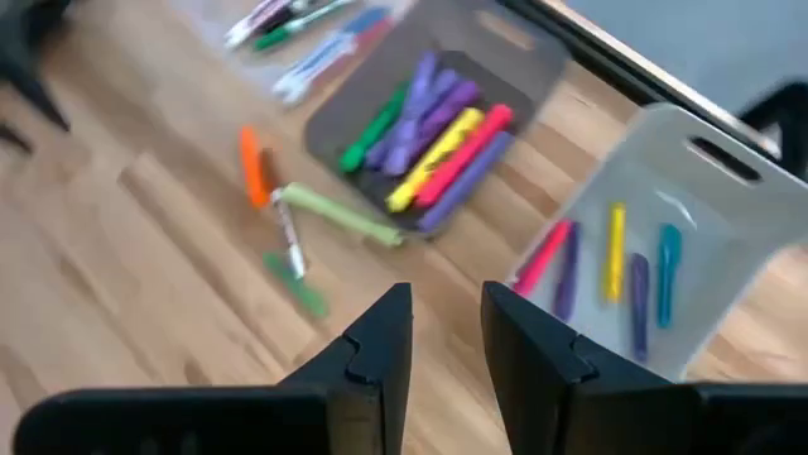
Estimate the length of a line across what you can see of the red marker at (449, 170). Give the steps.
Physical span ≈ 12.3 cm
Edges: (417, 205), (508, 107)
Span in pixels = sqrt((508 - 417)^2 + (205 - 107)^2) = 134 px
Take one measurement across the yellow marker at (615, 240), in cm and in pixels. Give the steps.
Physical span ≈ 8.6 cm
Edges: (612, 301), (617, 203)
Span in pixels = sqrt((617 - 612)^2 + (301 - 203)^2) = 98 px
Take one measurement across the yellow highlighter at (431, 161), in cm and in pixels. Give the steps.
Physical span ≈ 12.2 cm
Edges: (389, 210), (477, 109)
Span in pixels = sqrt((477 - 389)^2 + (210 - 109)^2) = 134 px
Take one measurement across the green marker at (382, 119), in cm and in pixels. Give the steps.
Physical span ≈ 10.0 cm
Edges: (342, 171), (407, 88)
Span in pixels = sqrt((407 - 342)^2 + (171 - 88)^2) = 105 px
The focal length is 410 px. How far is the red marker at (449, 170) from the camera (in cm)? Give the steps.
Distance = focal length * physical span / span in pixels = 410 * 12.3 / 134 = 37.6 cm
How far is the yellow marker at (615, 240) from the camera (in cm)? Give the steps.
Distance = focal length * physical span / span in pixels = 410 * 8.6 / 98 = 36.0 cm
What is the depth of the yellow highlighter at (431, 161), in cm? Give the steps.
Distance = focal length * physical span / span in pixels = 410 * 12.2 / 134 = 37.3 cm
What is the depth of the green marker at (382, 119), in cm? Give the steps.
Distance = focal length * physical span / span in pixels = 410 * 10.0 / 105 = 39.0 cm
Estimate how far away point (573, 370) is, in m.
0.061
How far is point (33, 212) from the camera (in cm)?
43.7
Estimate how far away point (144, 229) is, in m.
0.418
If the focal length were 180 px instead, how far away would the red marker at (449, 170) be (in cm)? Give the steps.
Distance = focal length * physical span / span in pixels = 180 * 12.3 / 134 = 16.5 cm
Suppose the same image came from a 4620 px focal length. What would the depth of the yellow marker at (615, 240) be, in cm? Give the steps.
Distance = focal length * physical span / span in pixels = 4620 * 8.6 / 98 = 405.4 cm
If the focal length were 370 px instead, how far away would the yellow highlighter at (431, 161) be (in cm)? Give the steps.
Distance = focal length * physical span / span in pixels = 370 * 12.2 / 134 = 33.7 cm
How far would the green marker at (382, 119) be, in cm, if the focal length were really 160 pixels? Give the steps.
Distance = focal length * physical span / span in pixels = 160 * 10.0 / 105 = 15.2 cm
